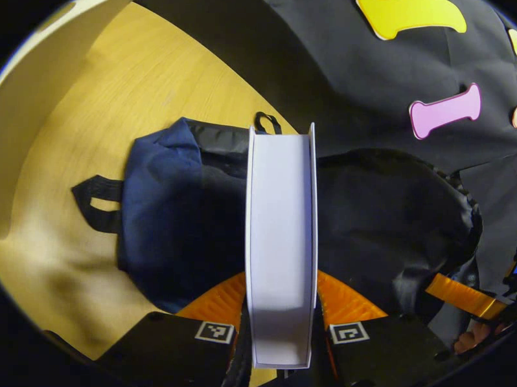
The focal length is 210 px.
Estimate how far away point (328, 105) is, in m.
0.49
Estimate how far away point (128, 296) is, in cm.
14.6
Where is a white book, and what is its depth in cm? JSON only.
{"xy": [281, 235], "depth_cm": 10.1}
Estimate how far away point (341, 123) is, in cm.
55.7
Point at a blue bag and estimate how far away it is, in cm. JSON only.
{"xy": [164, 210], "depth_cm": 19.7}
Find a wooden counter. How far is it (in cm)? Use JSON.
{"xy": [132, 81], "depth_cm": 19.1}
